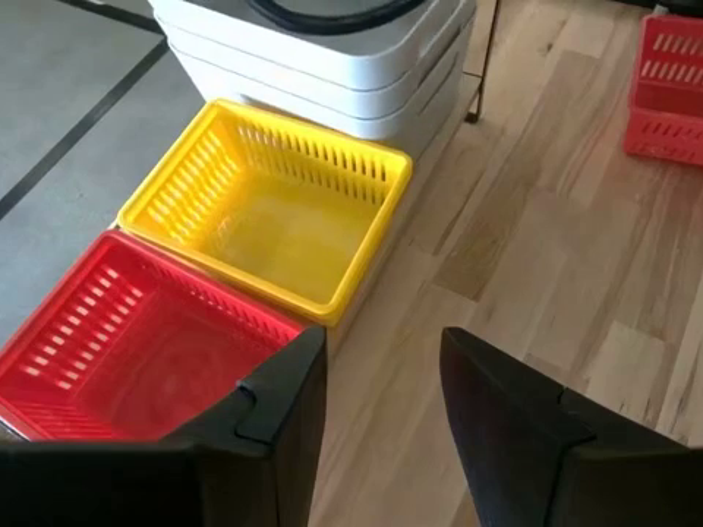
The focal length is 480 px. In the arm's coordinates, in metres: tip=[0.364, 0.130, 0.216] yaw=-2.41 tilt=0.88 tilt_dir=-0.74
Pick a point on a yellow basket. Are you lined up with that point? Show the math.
Yellow basket: at (265, 198)
Spot straight below the gripper: (413, 474)
Gap right in the image ≈ -0.106 m
Gap up in the image ≈ 0.211 m
Image right, in the arm's axes = (cos(yaw), sin(yaw)) = (cos(-2.41), sin(-2.41)) = (-0.744, -0.668)
Image up, in the arm's axes = (-sin(yaw), cos(yaw)) = (0.668, -0.744)
Move = gap right × image right + gap up × image up = -0.106 × (-0.744, -0.668) + 0.211 × (0.668, -0.744) = (0.220, -0.086) m
Target = tip + move = (0.364, 0.130) + (0.220, -0.086) = (0.584, 0.044) m
Distance to move = √(0.220² + (-0.086)²) = 0.236 m
Lined up (within 0.02 m)? 0.236 ≥ 0.02, so no
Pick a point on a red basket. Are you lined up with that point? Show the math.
Red basket: at (138, 343)
Spot straight below the gripper: (413, 474)
Gap right in the image ≈ -0.197 m
Gap up in the image ≈ 0.092 m
Image right, in the arm's axes = (cos(yaw), sin(yaw)) = (cos(-2.41), sin(-2.41)) = (-0.744, -0.668)
Image up, in the arm's axes = (-sin(yaw), cos(yaw)) = (0.668, -0.744)
Move = gap right × image right + gap up × image up = -0.197 × (-0.744, -0.668) + 0.092 × (0.668, -0.744) = (0.208, 0.063) m
Target = tip + move = (0.364, 0.130) + (0.208, 0.063) = (0.572, 0.193) m
Distance to move = √(0.208² + 0.063²) = 0.217 m
Lined up (within 0.02 m)? 0.217 ≥ 0.02, so no
